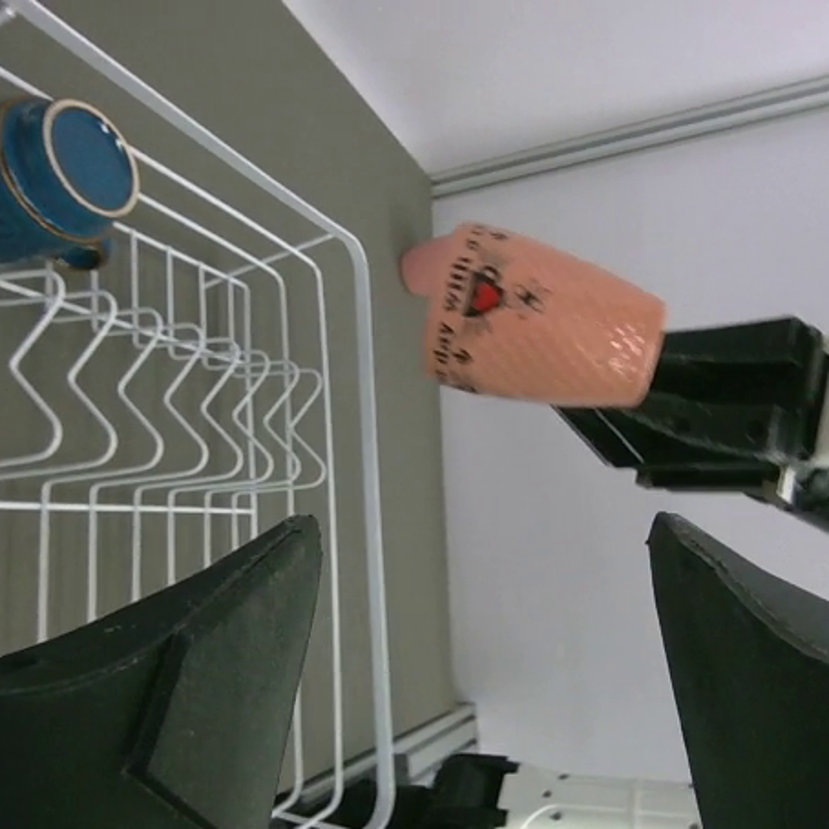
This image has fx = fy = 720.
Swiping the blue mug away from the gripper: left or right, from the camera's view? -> Left
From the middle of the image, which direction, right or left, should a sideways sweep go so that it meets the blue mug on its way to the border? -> Left
